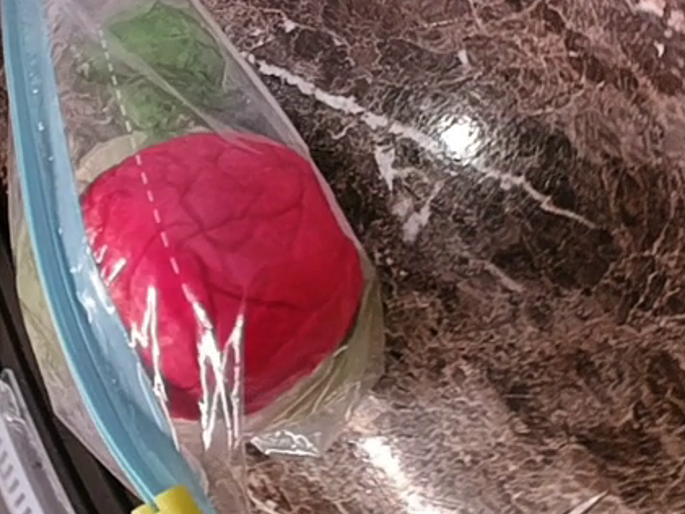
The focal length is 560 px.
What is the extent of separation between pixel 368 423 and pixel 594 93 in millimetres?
157

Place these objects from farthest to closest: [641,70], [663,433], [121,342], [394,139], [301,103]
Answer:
1. [301,103]
2. [394,139]
3. [641,70]
4. [663,433]
5. [121,342]

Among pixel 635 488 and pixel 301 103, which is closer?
pixel 635 488

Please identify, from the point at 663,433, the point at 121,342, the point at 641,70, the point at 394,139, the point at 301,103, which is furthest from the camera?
the point at 301,103

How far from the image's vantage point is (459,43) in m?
0.222

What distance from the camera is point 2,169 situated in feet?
1.206

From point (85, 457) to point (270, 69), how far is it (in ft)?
0.765

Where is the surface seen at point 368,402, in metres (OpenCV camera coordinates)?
(0.010, 0.057, 0.215)

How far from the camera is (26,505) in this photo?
29.8cm

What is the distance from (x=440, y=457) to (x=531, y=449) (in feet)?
0.114

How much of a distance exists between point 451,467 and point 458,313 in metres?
0.058

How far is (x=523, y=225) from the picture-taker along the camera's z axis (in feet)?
0.654

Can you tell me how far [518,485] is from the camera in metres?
0.184

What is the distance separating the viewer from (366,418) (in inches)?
8.42

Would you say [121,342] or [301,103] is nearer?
[121,342]

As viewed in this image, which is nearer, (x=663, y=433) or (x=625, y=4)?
(x=663, y=433)

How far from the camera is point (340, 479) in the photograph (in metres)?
0.214

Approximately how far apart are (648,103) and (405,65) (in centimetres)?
10.2

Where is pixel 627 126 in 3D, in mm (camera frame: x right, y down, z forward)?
(106, -50, 187)

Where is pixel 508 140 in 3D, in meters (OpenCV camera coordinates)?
(0.064, -0.045, 0.206)

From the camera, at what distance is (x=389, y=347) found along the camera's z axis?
21.6cm

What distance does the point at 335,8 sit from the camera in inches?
9.94

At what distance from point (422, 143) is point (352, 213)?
0.041 meters
